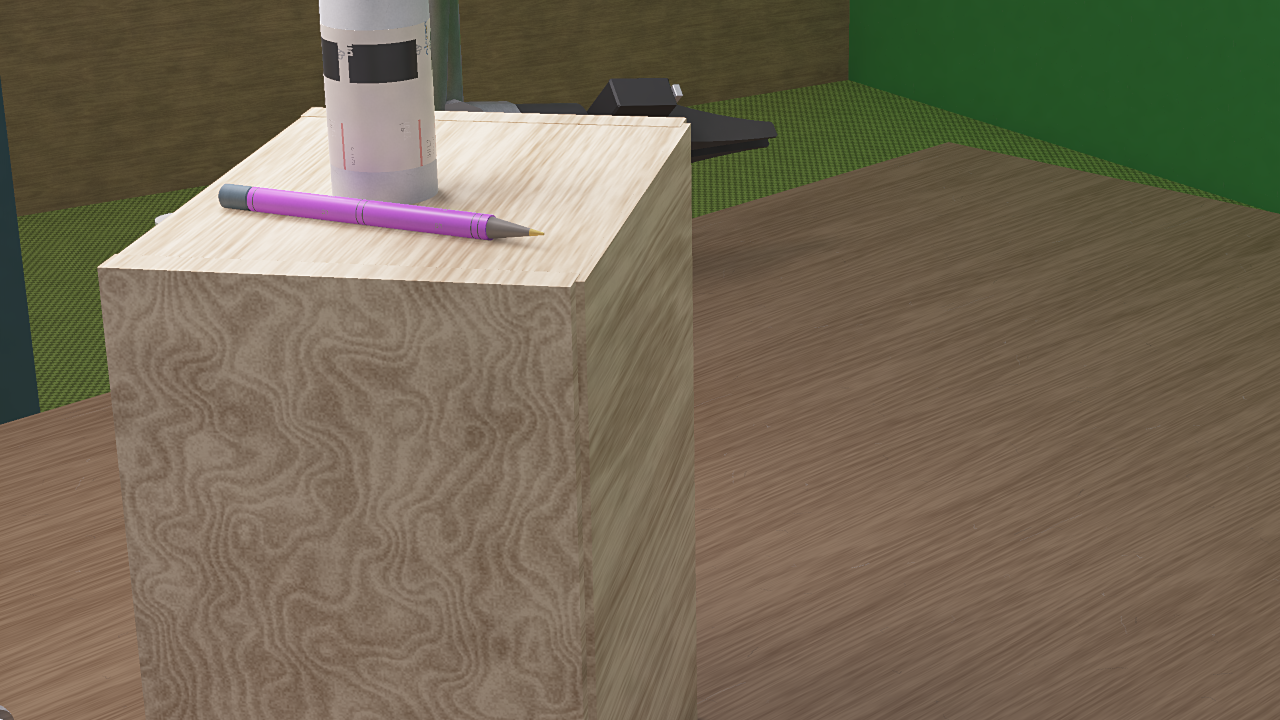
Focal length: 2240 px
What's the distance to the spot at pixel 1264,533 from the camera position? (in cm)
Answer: 136 cm.
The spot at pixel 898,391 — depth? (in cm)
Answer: 160 cm.
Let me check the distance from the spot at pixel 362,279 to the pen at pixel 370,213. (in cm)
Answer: 7 cm.
